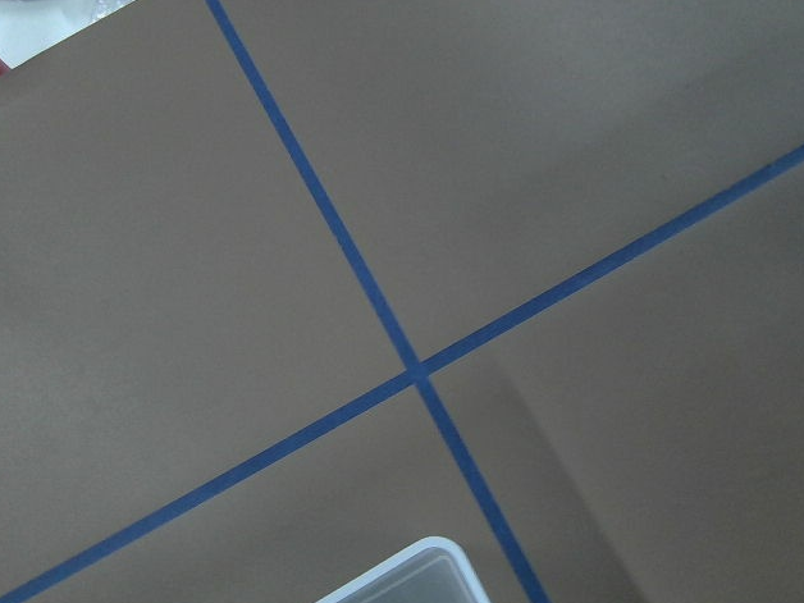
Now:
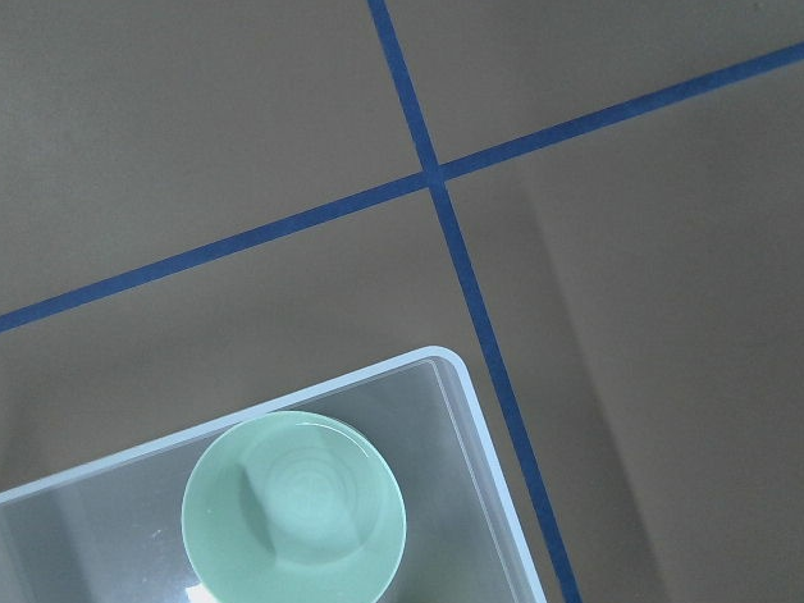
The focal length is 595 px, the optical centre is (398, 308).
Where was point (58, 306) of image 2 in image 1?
[80, 563]
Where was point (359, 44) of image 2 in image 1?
[332, 275]
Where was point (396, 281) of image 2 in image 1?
[399, 479]
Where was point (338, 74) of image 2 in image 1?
[318, 303]
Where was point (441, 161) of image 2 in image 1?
[421, 359]
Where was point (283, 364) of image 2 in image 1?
[301, 587]
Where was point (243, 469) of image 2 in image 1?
out of view
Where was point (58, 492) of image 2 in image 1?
out of view
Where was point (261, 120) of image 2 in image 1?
[257, 354]
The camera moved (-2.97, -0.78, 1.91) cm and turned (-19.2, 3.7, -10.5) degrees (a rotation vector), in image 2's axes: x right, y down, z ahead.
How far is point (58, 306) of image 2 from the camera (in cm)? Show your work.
Match in image 1: (80, 563)
Lens distortion: small
With the camera's turn undone = (80, 563) rotated by (19.2, -3.7, 10.5) degrees = (29, 294)
Shift in x = 29 − 58 = -29 px
Pixels from centre = 29 − 398 = -369 px
Depth = (focal length × move right − pixels from centre × move ahead) / shift = (595 × (-2.97) − (-369) × 1.91) / (-29) = (-1767.15 − (-704.79)) / (-29) = -1062.36 / (-29) = 36.6 cm
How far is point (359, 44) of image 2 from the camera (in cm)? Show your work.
Match in image 1: (332, 275)
Lens distortion: small
With the camera's turn undone = (332, 275) rotated by (19.2, -3.7, 10.5) degrees = (313, 46)
Shift in x = 313 − 359 = -46 px
Pixels from centre = 313 − 398 = -85 px
Depth = (focal length × move right − pixels from centre × move ahead) / shift = (595 × (-2.97) − (-85) × 1.91) / (-46) = (-1767.15 − (-162.35)) / (-46) = -1604.8 / (-46) = 34.9 cm
